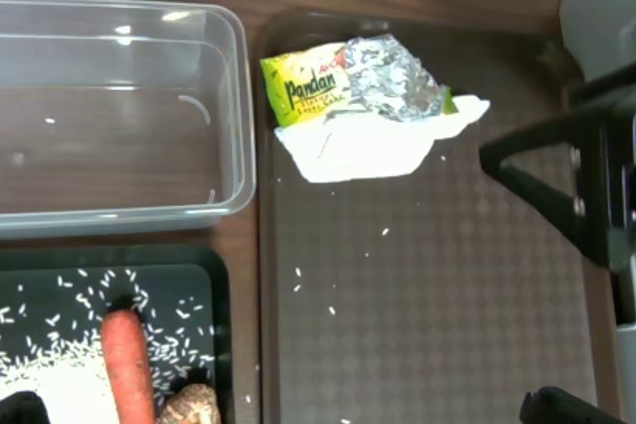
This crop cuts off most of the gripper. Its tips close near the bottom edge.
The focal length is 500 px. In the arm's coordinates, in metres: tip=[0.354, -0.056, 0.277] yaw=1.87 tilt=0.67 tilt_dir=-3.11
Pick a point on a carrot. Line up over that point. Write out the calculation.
Carrot: at (123, 338)
Spot straight below the gripper: (204, 355)
Offset right in the picture: about -0.055 m
Offset up in the picture: about 0.012 m
Picture right, in the arm's axes = (cos(yaw), sin(yaw)) = (cos(1.87), sin(1.87)) = (-0.295, 0.956)
Picture up, in the arm's axes = (-sin(yaw), cos(yaw)) = (-0.956, -0.295)
Move = offset right * picture right + offset up * picture up = -0.055 * (-0.295, 0.956) + 0.012 * (-0.956, -0.295) = (0.005, -0.056) m
Goal = tip + move = (0.354, -0.056) + (0.005, -0.056) = (0.359, -0.112) m
Distance to move = sqrt(0.005^2 + (-0.056)^2) = 0.056 m
Lined up before the move (within 0.02 m)? 0.056 >= 0.02, so no
